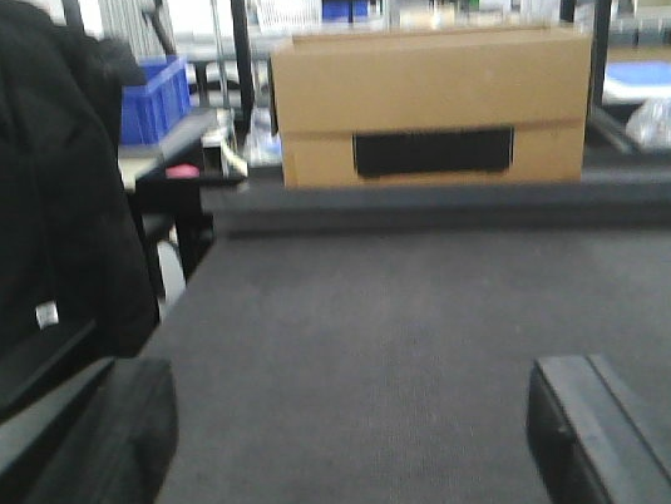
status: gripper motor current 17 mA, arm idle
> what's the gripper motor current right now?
The gripper motor current is 17 mA.
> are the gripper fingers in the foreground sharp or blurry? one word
Blurry
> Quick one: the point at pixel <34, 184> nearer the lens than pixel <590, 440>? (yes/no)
No
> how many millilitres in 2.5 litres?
2500 mL
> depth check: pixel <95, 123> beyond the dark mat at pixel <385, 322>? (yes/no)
Yes
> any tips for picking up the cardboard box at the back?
Support it from both sides and don't squeeze hard, since cardboard can crush.
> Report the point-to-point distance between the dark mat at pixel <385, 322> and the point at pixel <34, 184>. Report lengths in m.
0.617
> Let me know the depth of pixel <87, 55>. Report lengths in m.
1.095
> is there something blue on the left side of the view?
Yes, a blue bin.
